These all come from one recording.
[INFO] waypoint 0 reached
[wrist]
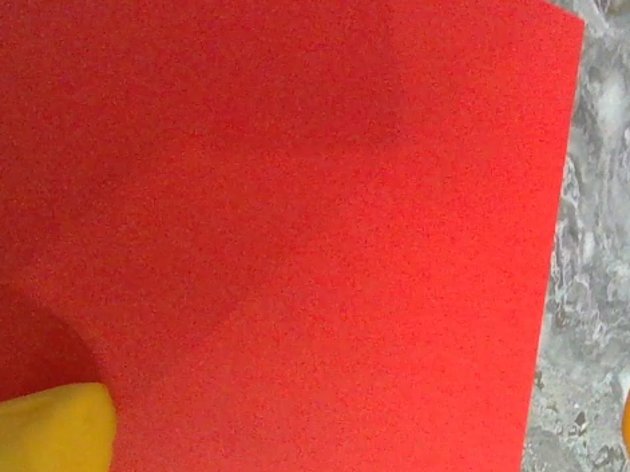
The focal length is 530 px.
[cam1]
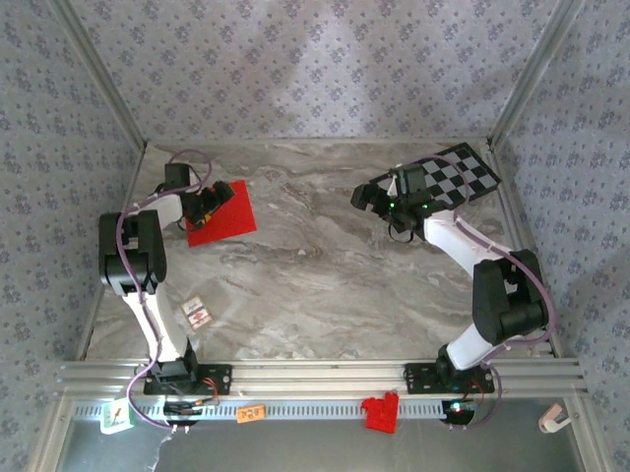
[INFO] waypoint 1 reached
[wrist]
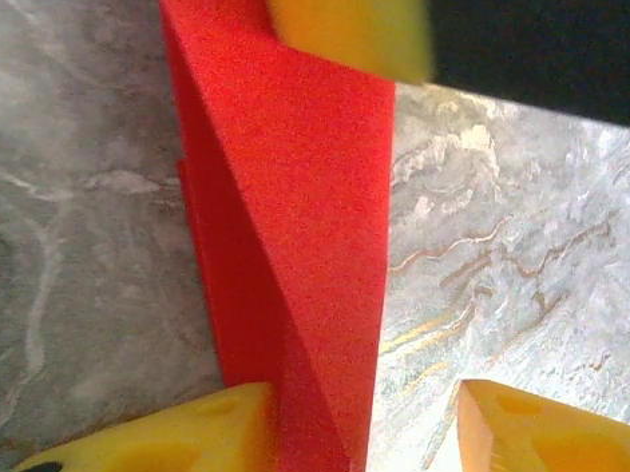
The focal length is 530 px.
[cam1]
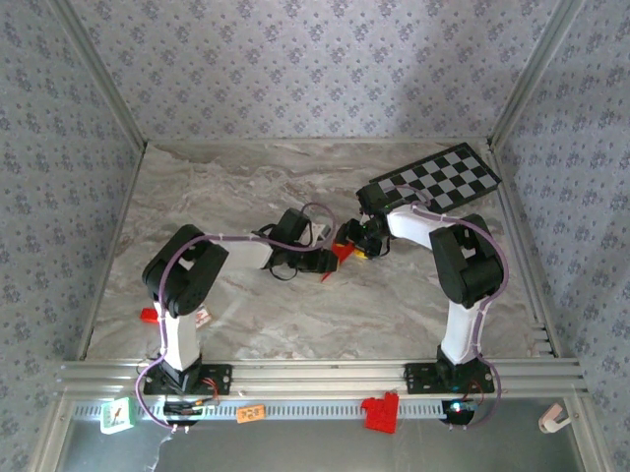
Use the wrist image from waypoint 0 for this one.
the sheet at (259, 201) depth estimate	0.110 m.
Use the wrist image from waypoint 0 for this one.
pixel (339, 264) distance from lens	0.121 m.
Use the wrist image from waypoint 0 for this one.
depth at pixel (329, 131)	0.115 m.
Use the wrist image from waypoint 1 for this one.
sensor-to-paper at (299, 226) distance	0.086 m.
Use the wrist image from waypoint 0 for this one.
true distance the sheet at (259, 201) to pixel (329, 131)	0.022 m.
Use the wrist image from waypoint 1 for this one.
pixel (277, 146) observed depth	0.080 m.
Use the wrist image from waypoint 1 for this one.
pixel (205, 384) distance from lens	0.094 m.
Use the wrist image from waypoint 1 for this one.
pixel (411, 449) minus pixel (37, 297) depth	0.049 m.
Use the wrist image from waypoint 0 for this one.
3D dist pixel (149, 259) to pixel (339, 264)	0.042 m.
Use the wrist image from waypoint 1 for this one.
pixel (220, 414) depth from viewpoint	0.081 m.
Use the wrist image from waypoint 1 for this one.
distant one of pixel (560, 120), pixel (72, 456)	Pixel (560, 120).
